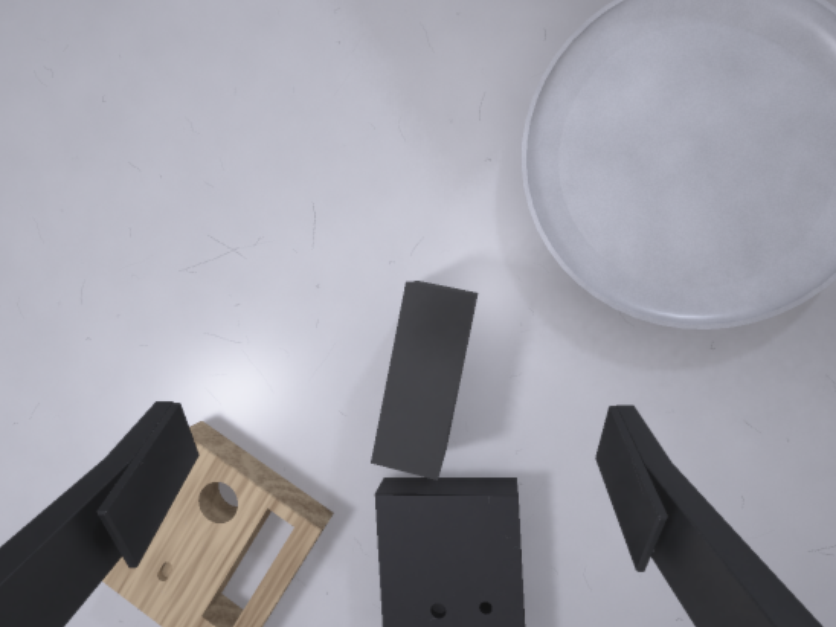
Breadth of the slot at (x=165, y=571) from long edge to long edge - 5 mm
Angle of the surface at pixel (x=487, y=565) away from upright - 90°
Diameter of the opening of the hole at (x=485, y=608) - 5 mm
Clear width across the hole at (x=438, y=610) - 7 mm
